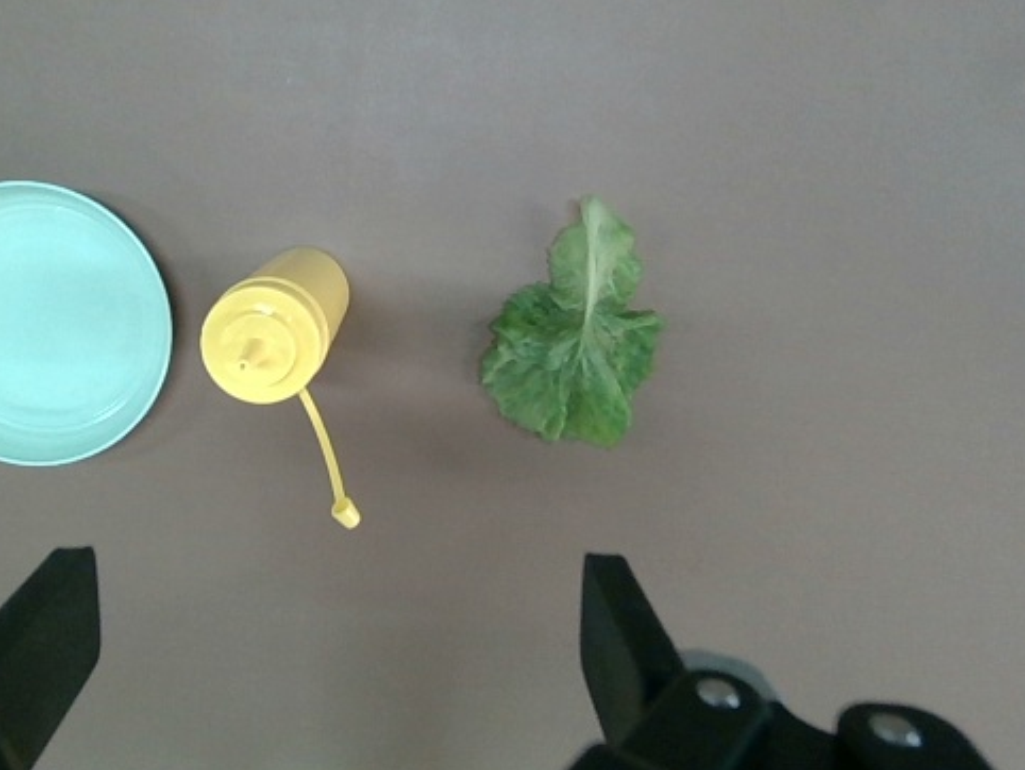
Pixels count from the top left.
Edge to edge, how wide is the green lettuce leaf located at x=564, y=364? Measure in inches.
Around 4.1 in across.
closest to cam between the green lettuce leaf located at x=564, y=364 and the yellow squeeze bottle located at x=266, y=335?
The yellow squeeze bottle is closest.
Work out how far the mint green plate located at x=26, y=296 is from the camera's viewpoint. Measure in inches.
I'd estimate 22.6 in.
